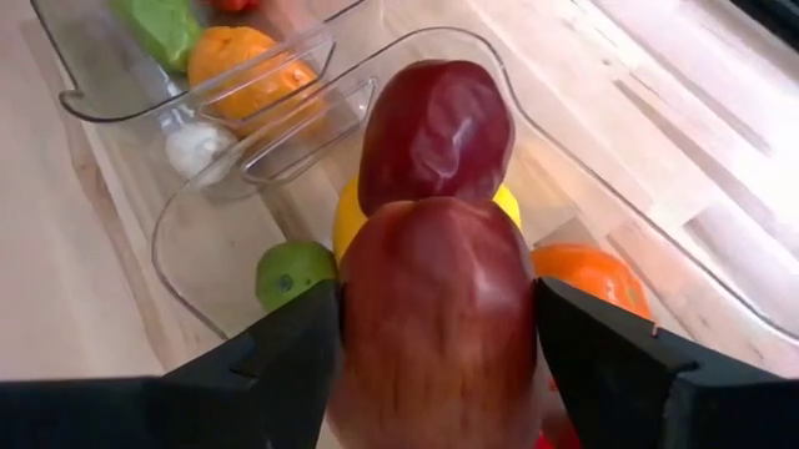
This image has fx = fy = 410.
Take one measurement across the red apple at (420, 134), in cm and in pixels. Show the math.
Actual span ≈ 6.5 cm
Edges: (363, 142), (512, 122)
Span in pixels = √((512 - 363)² + (142 - 122)²) = 150 px
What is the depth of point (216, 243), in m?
0.265
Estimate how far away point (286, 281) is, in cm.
19.6
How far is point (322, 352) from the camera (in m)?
0.086
